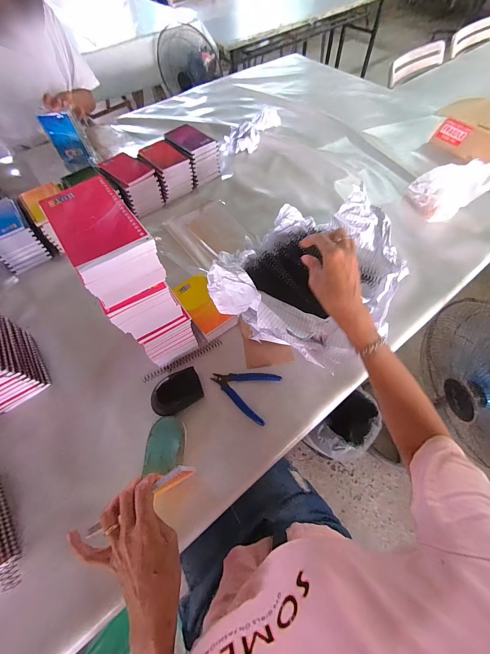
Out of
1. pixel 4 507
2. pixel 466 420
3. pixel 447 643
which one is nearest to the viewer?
pixel 447 643

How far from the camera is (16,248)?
59.6cm

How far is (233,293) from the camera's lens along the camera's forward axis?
486mm

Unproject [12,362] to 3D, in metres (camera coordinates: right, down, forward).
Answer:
(-0.366, 0.056, 0.433)

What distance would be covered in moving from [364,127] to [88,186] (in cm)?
96.1

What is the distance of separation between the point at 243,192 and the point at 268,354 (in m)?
0.49

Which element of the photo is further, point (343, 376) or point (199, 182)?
point (199, 182)

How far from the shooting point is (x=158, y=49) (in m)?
1.34

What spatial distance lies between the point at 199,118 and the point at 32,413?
107.9 centimetres

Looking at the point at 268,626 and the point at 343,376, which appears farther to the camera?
the point at 343,376

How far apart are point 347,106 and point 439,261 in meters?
0.74

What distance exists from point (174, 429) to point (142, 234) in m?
0.30

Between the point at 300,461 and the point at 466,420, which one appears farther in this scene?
the point at 300,461

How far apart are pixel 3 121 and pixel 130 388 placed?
93.6 centimetres

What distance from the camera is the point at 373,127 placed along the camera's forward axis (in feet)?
2.95

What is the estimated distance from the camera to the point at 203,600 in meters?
0.46

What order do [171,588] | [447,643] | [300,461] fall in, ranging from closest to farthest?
[447,643] → [171,588] → [300,461]

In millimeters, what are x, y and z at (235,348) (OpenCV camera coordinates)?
(-18, 41, 527)

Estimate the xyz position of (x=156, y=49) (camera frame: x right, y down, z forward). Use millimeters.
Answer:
(-435, -1364, 1353)

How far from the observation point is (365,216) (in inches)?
19.24

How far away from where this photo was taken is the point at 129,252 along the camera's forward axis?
28.8 cm

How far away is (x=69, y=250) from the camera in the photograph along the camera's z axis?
11.12 inches

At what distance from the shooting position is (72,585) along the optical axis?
0.34 metres
